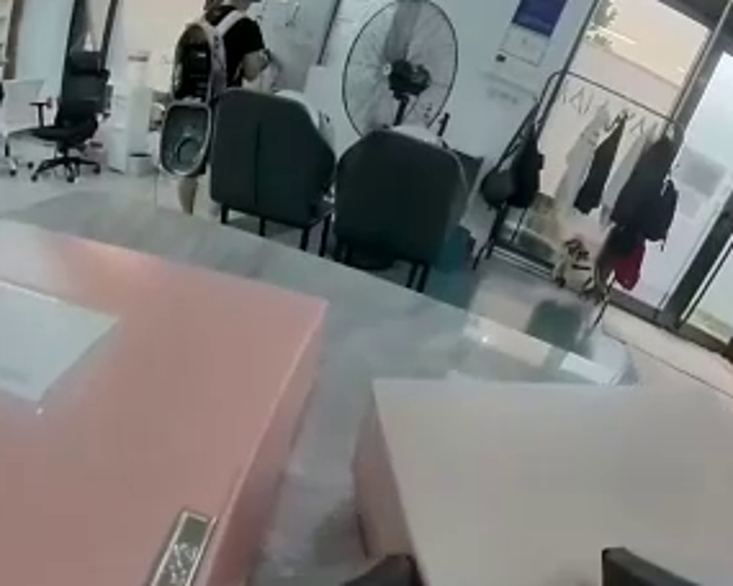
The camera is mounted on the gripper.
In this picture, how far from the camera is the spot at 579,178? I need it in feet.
around 7.9 ft
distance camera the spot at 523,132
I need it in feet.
around 8.2 ft
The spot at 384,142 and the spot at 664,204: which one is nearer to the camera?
the spot at 384,142
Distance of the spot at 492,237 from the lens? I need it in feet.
around 9.6 ft
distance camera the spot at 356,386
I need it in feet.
around 0.9 ft
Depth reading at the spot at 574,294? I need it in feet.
around 9.1 ft
